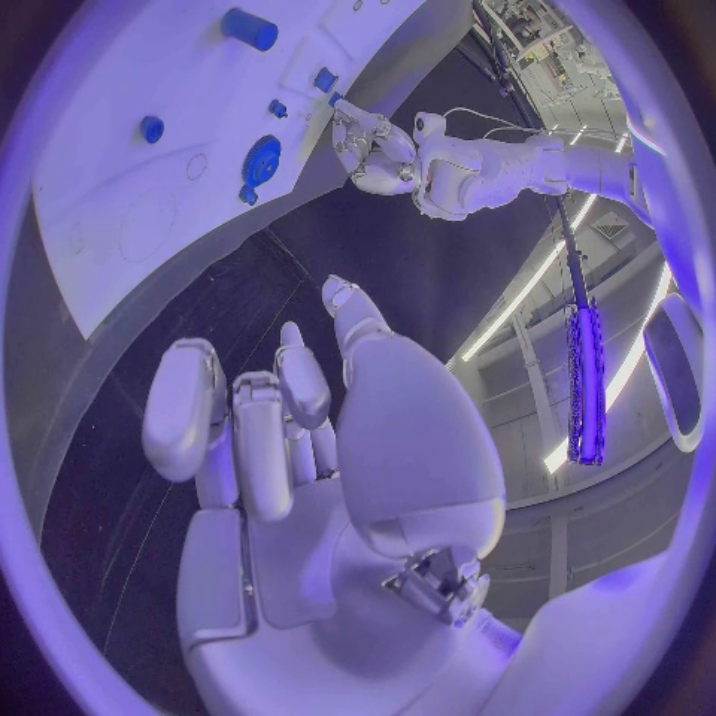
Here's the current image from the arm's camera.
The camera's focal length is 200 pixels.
pixel <221, 190> depth value - 176 mm
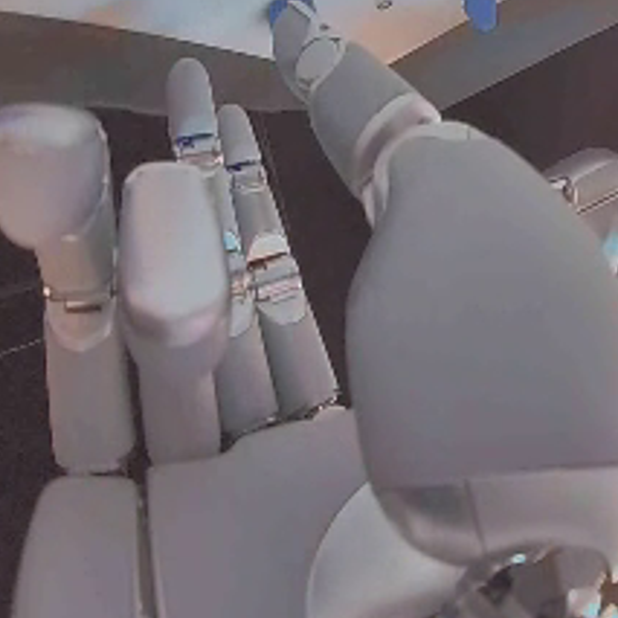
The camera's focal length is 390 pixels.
pixel <288, 129> depth value - 772 mm
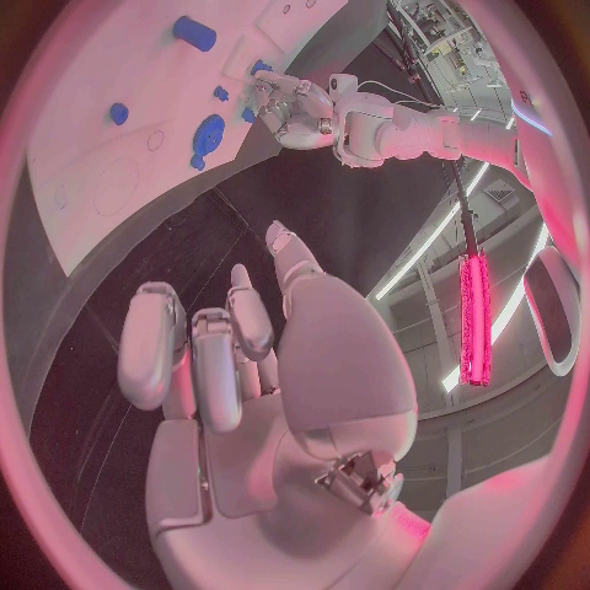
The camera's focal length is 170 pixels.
pixel <186, 133> depth value - 160 mm
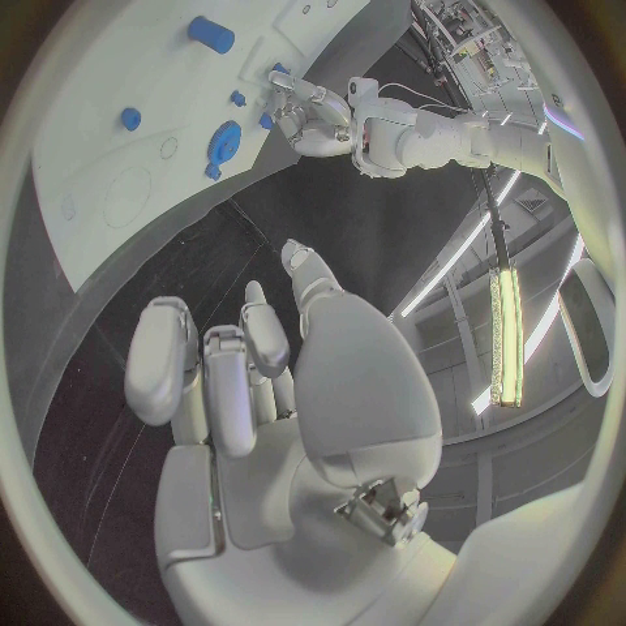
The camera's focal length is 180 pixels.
pixel <245, 208> depth value - 901 mm
